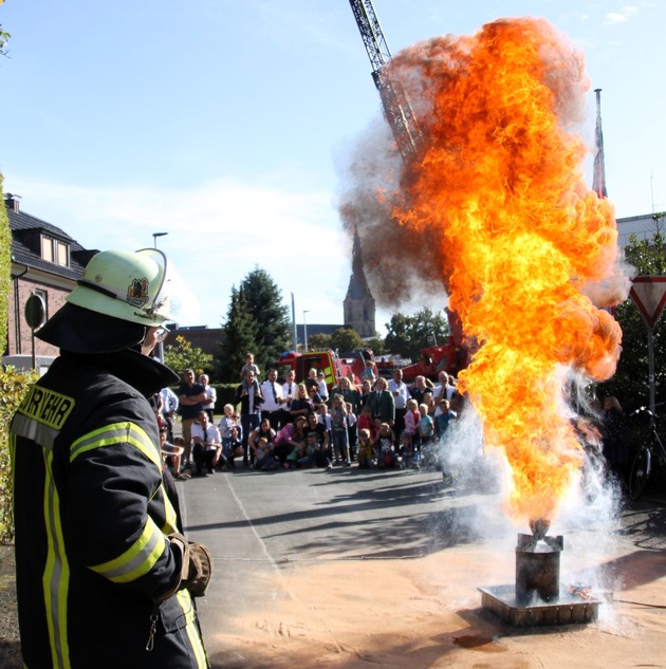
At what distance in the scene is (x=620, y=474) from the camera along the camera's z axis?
10359mm

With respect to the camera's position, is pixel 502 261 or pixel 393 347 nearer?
pixel 502 261

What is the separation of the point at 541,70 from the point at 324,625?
5095mm

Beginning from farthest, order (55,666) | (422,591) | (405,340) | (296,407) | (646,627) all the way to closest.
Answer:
(405,340) → (296,407) → (422,591) → (646,627) → (55,666)

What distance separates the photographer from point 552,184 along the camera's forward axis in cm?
586

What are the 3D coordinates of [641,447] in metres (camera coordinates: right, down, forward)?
(4.30, 1.58, 9.83)

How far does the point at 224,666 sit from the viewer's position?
14.9 feet

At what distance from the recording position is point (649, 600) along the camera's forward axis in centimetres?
565

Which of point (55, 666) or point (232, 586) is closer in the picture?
point (55, 666)

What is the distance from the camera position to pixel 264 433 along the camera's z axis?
1454 cm

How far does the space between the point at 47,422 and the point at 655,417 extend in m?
9.64

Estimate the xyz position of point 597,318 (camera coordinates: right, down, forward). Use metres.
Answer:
(2.37, -0.14, 6.29)

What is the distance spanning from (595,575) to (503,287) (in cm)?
277

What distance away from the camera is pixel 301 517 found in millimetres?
9227

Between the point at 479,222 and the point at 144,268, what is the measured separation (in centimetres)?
415

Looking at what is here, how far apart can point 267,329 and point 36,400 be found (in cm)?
5240

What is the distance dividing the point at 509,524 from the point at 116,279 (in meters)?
6.80

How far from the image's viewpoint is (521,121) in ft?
19.9

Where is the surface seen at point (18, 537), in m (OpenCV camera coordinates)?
(-1.05, 0.68, 2.36)

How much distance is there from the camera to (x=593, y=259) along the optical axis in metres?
6.16

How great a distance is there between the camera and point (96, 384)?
221 cm

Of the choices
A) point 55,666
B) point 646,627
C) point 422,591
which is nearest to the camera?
point 55,666

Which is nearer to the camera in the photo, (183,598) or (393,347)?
(183,598)
